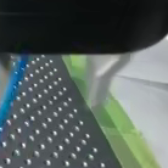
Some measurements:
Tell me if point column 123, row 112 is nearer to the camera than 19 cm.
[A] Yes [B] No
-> B
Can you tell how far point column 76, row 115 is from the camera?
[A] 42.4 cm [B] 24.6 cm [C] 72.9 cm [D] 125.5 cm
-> A
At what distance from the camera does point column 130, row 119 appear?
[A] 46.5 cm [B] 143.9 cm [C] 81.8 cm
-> A
